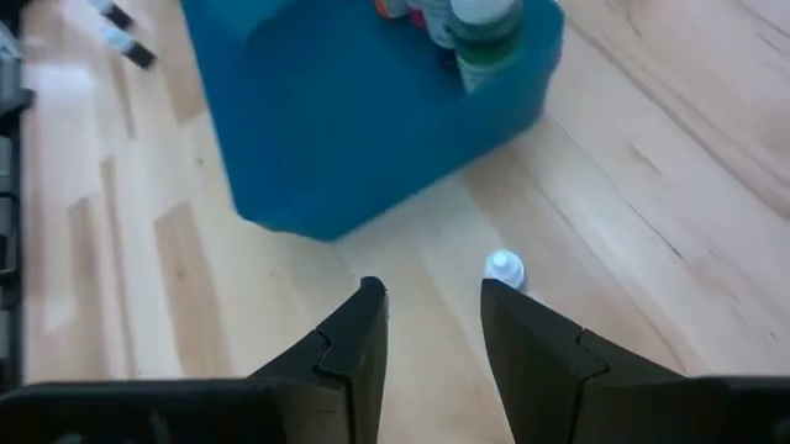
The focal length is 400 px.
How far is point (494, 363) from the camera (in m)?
0.095
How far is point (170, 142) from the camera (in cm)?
34.9
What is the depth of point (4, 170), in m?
0.421
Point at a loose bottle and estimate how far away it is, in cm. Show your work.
Location: (503, 268)
Edges: (487, 260), (525, 275)
Span in the image = √((525 − 487)² + (275 − 260)²) = 41 px
Physical span ≈ 1.9 cm
Distance from the camera = focal length × physical span / span in the image = 400 × 1.9 / 41 = 18.5 cm
